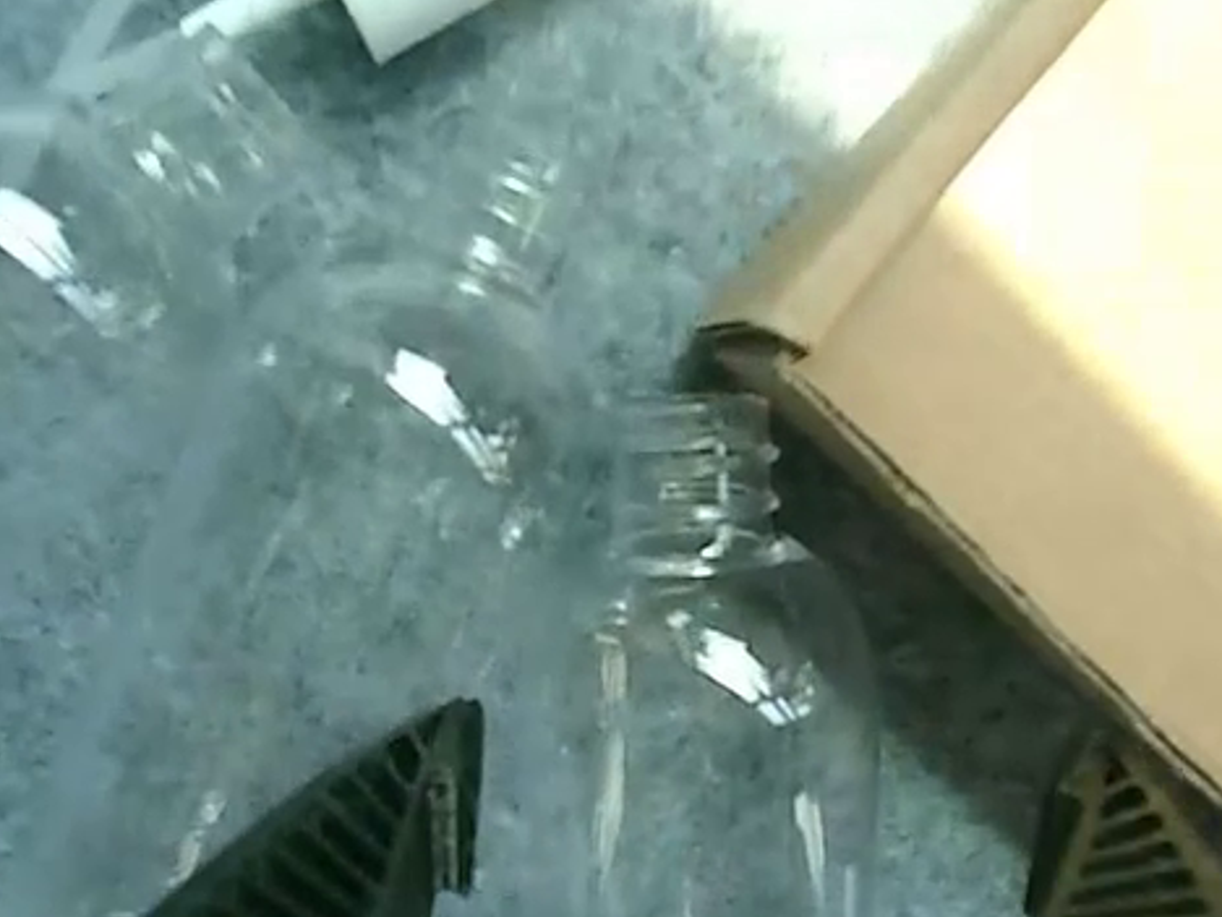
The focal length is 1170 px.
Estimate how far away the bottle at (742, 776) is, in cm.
15.7
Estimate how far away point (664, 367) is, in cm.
14.8
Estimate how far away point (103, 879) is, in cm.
15.6
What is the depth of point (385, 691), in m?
0.153
